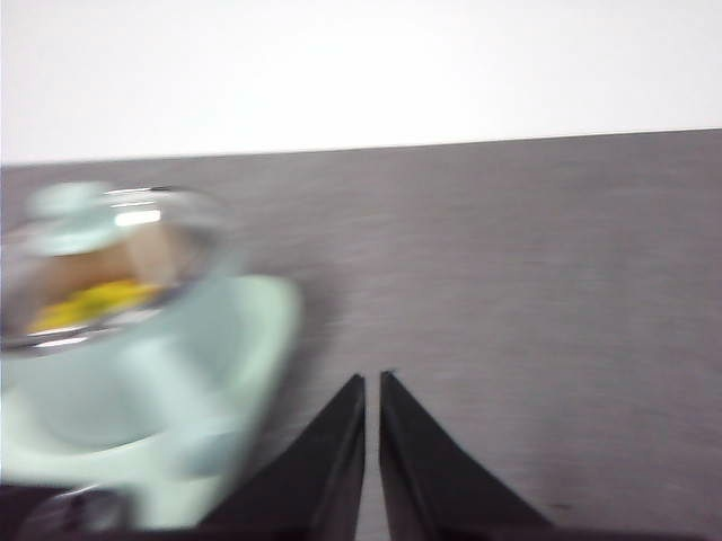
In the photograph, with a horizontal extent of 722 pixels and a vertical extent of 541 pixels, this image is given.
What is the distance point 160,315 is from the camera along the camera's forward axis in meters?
0.274

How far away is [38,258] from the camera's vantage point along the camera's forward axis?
0.331 meters

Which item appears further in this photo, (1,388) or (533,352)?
(533,352)

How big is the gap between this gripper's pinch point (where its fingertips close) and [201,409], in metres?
0.135

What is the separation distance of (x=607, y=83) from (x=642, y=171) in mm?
131

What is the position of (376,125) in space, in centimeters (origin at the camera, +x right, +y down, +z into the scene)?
(0.9, -20.5, 72.6)

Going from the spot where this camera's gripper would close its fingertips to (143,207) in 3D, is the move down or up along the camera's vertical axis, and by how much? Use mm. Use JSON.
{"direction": "up", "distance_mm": 71}

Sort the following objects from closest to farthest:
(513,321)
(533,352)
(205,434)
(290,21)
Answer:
(205,434) < (533,352) < (513,321) < (290,21)

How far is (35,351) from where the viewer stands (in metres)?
0.255

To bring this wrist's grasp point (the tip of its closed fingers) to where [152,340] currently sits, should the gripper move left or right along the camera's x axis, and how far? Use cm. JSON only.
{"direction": "left", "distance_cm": 11.7}

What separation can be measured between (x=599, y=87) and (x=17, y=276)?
2.165ft

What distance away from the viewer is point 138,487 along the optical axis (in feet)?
0.914

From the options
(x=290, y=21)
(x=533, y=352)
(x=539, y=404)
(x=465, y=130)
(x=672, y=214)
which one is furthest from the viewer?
(x=465, y=130)

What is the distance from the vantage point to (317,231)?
57.6 cm

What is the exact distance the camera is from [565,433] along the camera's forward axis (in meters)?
0.341

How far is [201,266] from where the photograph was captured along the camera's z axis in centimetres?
29.2

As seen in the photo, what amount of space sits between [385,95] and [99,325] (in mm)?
539

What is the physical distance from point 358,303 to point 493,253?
14.9 centimetres

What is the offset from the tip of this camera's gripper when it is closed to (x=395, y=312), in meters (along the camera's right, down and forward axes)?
(0.021, 0.010, 0.330)

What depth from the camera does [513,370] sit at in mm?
388

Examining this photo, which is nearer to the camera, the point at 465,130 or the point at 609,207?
the point at 609,207

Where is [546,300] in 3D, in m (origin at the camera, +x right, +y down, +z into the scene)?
(0.154, 0.028, 0.446)

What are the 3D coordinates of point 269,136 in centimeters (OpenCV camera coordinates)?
(-15.1, -19.7, 75.9)

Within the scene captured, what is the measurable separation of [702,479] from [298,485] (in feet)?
1.072

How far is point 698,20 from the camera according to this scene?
597 millimetres

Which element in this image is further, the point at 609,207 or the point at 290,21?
the point at 290,21

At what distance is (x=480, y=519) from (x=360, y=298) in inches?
16.04
